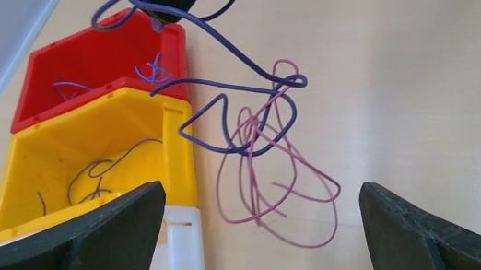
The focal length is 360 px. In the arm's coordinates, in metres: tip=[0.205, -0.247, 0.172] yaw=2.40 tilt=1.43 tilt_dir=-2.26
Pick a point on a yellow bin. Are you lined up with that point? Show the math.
Yellow bin: pixel (44, 193)
Where the gripper would land if lowered straight down: (338, 269)
Error right in the image: about -0.286 m
Error up in the image: about 0.087 m
Image right, in the arm's axes = (cos(yaw), sin(yaw)) = (cos(2.40), sin(2.40)) = (-0.737, 0.675)
Image up, in the arm's axes = (-sin(yaw), cos(yaw)) = (-0.675, -0.737)
Move = error right * image right + error up * image up = -0.286 * (-0.737, 0.675) + 0.087 * (-0.675, -0.737) = (0.152, -0.257) m
Target = tip + move = (0.205, -0.247) + (0.152, -0.257) = (0.357, -0.504) m
Distance to move = sqrt(0.152^2 + (-0.257)^2) = 0.299 m
Lined up (within 0.02 m)? 0.299 >= 0.02, so no
